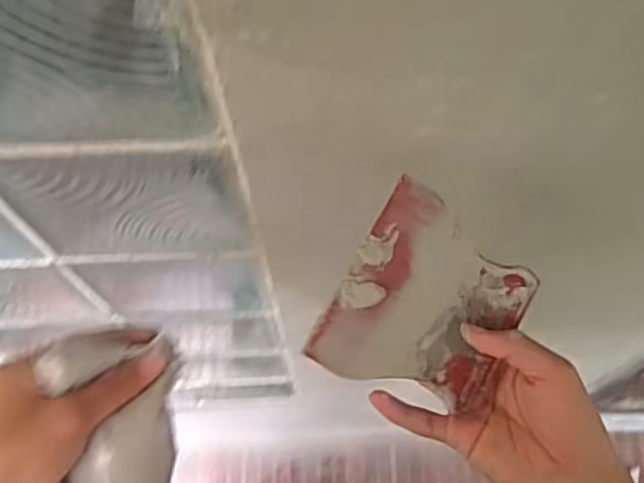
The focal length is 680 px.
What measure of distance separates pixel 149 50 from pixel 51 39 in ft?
0.163

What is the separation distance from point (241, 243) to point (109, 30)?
0.955ft

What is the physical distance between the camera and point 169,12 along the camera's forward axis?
34.7cm

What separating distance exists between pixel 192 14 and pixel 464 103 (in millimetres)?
175

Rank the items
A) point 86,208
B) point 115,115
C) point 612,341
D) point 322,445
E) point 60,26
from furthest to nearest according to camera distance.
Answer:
point 322,445
point 612,341
point 86,208
point 115,115
point 60,26

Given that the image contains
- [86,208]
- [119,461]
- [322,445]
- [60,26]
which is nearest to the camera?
[60,26]

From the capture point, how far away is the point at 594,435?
15.01 inches

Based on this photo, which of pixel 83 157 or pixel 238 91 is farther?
pixel 83 157

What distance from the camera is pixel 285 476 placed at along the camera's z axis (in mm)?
1754

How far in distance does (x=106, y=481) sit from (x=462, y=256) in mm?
243

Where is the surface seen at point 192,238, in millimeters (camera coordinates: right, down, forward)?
(-117, -3, 616)

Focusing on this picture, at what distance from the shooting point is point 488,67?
39.7 centimetres

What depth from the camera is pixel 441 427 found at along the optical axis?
0.408 m

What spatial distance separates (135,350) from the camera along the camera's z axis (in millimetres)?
408

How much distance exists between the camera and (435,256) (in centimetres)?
41.0

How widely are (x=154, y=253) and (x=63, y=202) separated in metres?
0.110

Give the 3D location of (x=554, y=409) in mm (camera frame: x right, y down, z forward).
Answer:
(131, 95, 382)

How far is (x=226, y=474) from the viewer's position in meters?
1.762

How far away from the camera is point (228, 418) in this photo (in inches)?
69.58

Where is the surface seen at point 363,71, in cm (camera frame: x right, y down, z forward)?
(2.4, -9.8, 39.4)

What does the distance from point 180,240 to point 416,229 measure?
0.278 meters

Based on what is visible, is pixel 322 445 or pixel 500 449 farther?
pixel 322 445

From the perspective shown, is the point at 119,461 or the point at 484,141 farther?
the point at 484,141
